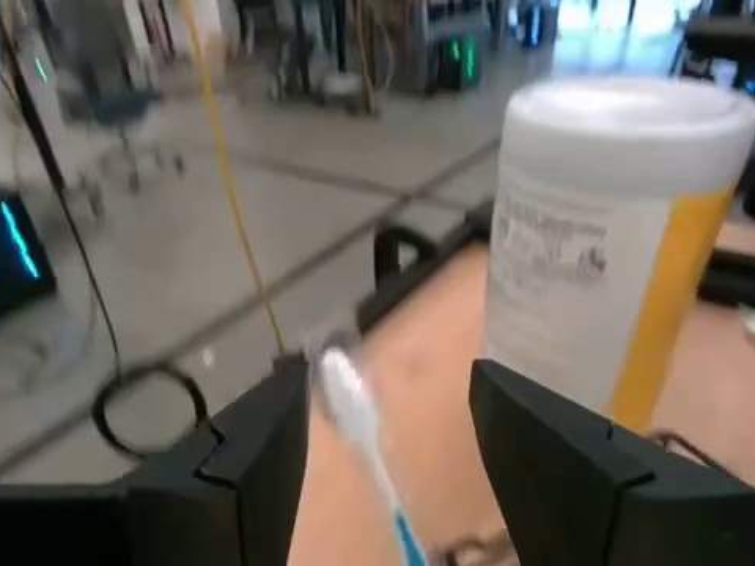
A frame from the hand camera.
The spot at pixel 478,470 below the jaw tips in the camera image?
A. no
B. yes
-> B.
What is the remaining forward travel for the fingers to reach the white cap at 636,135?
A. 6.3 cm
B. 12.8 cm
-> B.
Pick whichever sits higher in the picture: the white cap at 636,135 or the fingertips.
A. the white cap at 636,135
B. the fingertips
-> A.
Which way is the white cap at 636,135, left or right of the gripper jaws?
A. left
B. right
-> B.
